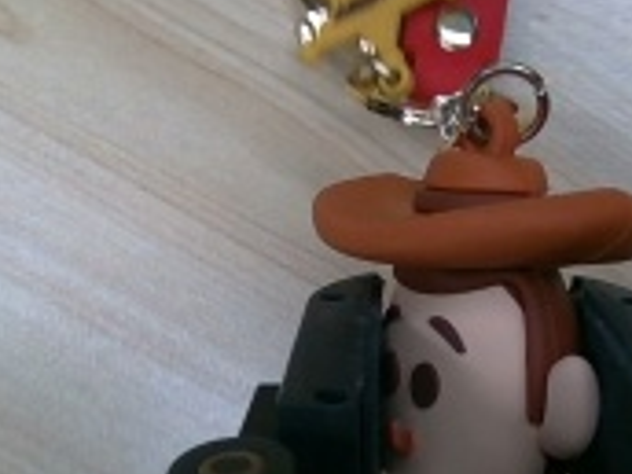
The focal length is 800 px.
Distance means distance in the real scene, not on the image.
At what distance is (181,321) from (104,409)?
0.02 metres

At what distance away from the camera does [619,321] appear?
0.292ft

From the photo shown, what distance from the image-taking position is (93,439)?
0.511ft

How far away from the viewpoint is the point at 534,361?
88mm

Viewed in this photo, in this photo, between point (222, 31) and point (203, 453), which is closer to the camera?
point (203, 453)

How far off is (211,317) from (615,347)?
0.09 metres

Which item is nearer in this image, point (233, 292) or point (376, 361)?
point (376, 361)

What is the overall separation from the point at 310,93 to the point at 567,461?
3.36 inches

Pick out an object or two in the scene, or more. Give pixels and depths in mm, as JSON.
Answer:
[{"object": "yellow star charm", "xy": [369, 16], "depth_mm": 145}, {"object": "small cowboy figure keychain", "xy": [468, 409], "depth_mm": 90}]

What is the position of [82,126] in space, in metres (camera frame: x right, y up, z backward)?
(-0.042, 0.020, -0.156)

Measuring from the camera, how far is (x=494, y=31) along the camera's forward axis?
0.14m

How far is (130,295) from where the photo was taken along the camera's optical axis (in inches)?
6.10

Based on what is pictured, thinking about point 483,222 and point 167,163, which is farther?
point 167,163

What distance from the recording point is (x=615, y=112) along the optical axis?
14.6 centimetres

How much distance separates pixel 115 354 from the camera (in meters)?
0.15

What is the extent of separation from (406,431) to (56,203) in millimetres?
91

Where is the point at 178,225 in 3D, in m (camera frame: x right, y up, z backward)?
(-0.025, 0.002, -0.154)

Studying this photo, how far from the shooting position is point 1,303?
15.8cm
